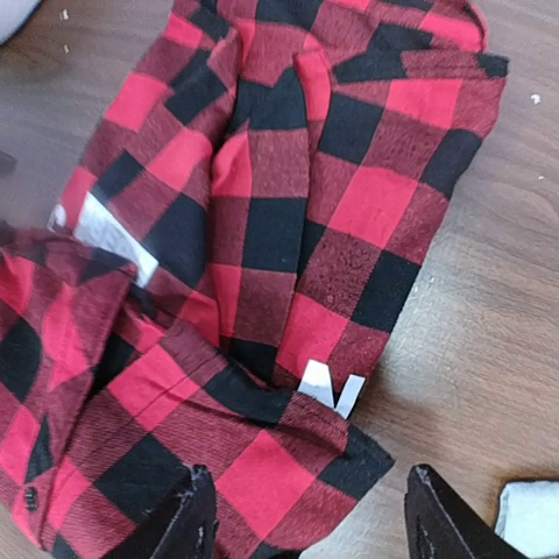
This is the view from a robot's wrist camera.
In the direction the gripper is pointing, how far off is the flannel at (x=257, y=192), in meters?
0.144 m along the approach axis.
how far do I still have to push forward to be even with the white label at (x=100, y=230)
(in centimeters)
Something like 13.7 cm.
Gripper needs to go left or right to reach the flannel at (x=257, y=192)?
Hmm, left.
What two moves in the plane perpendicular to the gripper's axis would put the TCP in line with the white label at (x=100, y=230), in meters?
Shift 0.119 m left and 0.029 m up.
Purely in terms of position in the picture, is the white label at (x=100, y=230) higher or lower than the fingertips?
The white label at (x=100, y=230) is higher in the picture.
